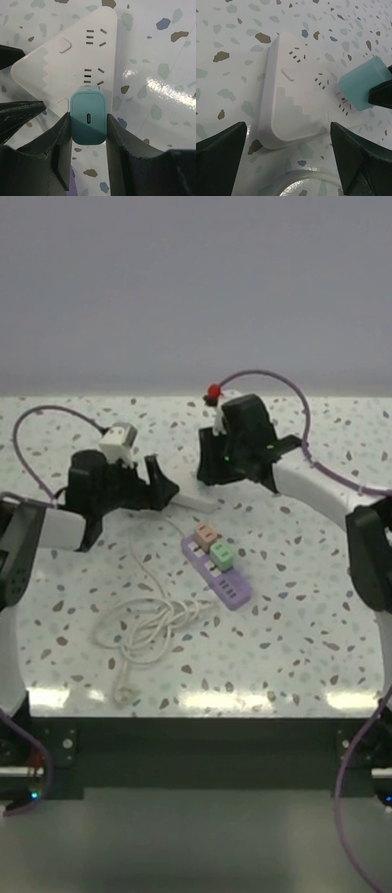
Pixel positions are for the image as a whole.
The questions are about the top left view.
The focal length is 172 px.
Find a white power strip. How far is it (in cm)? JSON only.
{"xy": [63, 64], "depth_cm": 18.6}
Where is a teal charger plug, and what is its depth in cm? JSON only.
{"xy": [87, 114], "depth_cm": 12.9}
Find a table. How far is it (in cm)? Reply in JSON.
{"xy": [174, 37], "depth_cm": 19.4}
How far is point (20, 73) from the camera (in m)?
0.187
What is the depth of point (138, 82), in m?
0.208
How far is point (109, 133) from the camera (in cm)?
12.3
